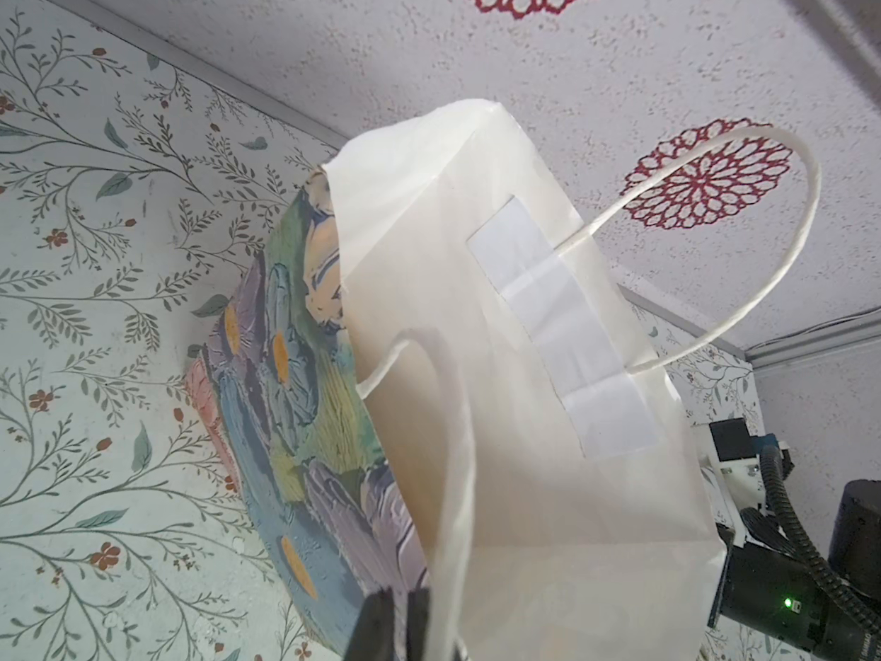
Sideways distance, fingertips to the paper bag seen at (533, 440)?
72 mm right
How far ahead along the tool axis is the paper bag from the TCP?
144 mm
